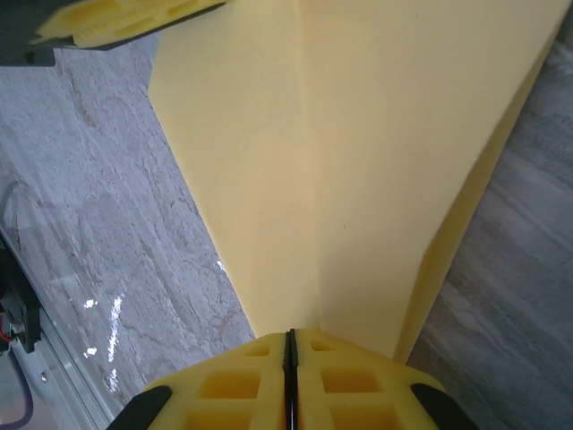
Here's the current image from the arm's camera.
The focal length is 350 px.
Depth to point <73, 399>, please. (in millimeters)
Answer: Around 279 mm.
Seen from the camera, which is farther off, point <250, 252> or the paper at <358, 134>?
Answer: My answer is point <250, 252>.
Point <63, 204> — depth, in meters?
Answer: Roughly 0.209 m.
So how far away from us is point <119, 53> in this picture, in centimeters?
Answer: Around 13.5 cm.
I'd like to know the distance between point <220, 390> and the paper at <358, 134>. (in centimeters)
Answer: approx 6.0 cm
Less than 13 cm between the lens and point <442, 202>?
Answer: Yes
